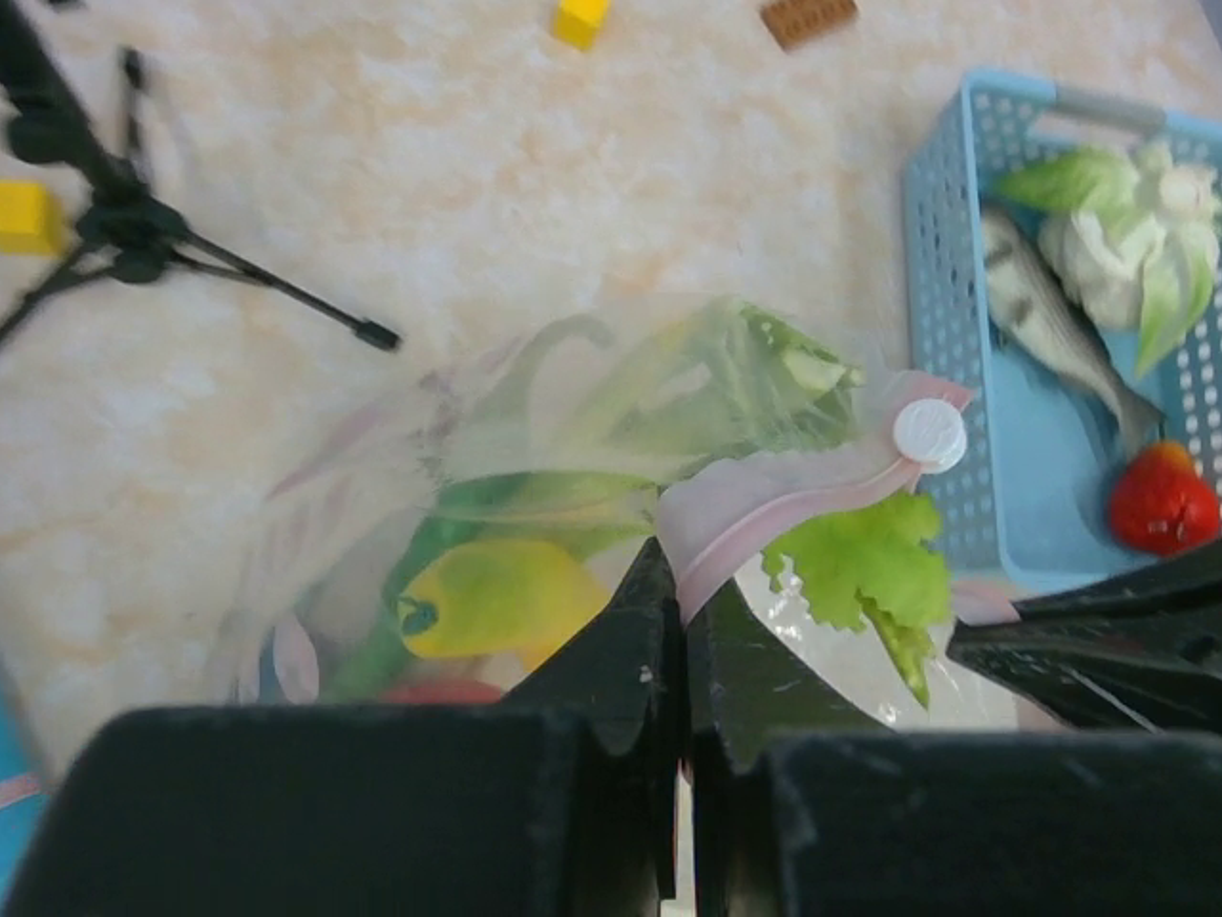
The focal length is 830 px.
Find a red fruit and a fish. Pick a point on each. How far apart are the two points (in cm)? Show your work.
Red fruit: at (1165, 501), depth ≈ 49.2 cm
Fish: at (1060, 335), depth ≈ 51.0 cm
Gap across the image ≈ 11.6 cm
Depth gap = 51.0 - 49.2 = 1.8 cm
Straight-line distance = √(gap across the image² + depth gap²) = √(11.6² + 1.8²) = 11.7 cm
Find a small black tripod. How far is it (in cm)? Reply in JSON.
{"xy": [88, 213], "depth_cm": 33.9}
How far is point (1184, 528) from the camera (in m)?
0.488
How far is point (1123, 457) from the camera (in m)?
0.531
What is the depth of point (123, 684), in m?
0.366
